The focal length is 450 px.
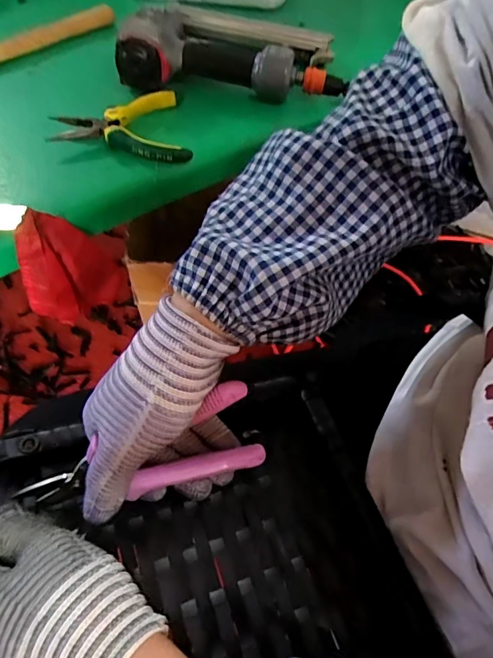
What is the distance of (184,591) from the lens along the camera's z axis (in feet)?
0.925

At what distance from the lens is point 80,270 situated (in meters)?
0.469

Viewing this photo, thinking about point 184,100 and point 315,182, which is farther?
point 184,100

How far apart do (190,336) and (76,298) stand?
0.301 metres

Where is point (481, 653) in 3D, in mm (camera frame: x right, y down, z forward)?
(134, 185, 259)

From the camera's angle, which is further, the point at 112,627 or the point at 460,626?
the point at 460,626

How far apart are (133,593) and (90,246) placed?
13.58 inches

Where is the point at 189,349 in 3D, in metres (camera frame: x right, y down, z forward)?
(-0.030, 0.010, 0.233)

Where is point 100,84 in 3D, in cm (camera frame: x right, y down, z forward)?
(-18.1, -30.4, 56.3)

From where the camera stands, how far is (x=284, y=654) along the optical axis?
269 mm

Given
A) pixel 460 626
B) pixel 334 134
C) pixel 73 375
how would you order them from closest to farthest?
pixel 334 134 < pixel 460 626 < pixel 73 375

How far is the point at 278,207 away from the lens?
24.1 centimetres

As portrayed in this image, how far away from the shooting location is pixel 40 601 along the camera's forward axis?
19.8 cm

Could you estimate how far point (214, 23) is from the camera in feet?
1.816

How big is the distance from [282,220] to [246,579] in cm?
22.6

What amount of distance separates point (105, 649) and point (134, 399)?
0.107 metres

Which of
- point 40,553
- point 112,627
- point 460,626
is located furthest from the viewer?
point 460,626

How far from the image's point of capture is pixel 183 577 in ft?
0.940

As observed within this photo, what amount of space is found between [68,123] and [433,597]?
0.525 meters

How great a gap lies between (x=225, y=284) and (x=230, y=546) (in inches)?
7.16

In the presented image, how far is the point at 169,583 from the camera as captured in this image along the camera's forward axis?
0.283 metres

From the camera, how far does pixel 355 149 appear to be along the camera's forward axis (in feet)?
0.785

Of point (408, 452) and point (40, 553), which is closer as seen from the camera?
point (40, 553)
